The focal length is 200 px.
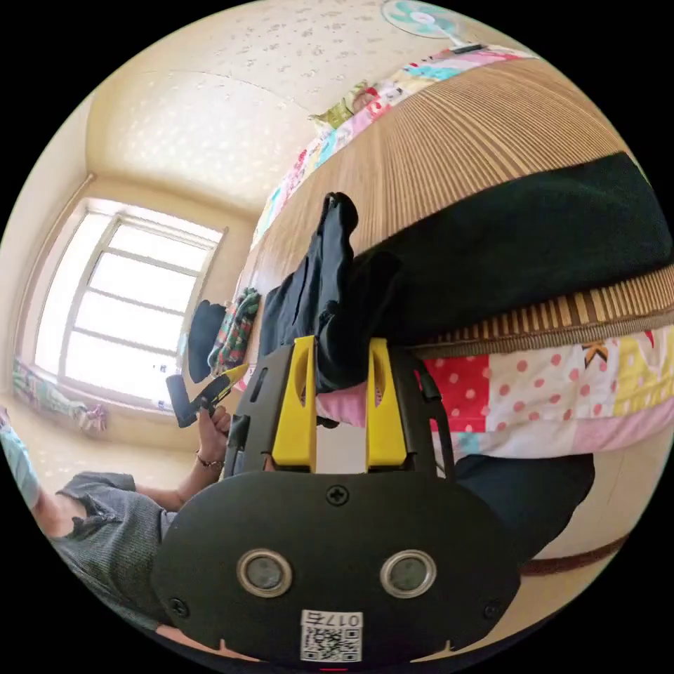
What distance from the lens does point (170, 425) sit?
4.697 feet

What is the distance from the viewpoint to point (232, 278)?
6.074 feet

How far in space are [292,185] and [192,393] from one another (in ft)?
6.611

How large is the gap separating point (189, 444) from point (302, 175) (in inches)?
98.75

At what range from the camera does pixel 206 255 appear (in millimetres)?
1851

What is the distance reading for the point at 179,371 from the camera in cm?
161.1

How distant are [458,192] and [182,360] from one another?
7.458ft

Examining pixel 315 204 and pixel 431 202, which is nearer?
pixel 431 202

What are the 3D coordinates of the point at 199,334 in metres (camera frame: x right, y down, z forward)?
(-0.734, -0.053, 0.885)

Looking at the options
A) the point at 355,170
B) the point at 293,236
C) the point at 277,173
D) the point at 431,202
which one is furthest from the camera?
the point at 277,173

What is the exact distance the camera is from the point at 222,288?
1809mm

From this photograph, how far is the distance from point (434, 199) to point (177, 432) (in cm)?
241.9

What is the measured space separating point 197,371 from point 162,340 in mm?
1265

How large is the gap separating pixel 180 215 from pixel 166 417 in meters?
2.124

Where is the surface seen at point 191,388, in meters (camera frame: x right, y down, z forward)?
(-1.485, 0.440, 1.636)

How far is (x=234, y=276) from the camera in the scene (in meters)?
1.861

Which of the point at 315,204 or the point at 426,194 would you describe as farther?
the point at 315,204

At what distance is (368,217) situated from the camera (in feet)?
1.155

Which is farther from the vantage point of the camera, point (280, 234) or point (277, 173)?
point (277, 173)

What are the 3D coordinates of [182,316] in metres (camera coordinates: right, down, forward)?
(-1.634, -0.288, 1.681)

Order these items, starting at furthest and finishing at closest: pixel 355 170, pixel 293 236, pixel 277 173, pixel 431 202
pixel 277 173
pixel 293 236
pixel 355 170
pixel 431 202

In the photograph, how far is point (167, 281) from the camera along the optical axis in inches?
62.70

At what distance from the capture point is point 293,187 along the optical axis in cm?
97.8
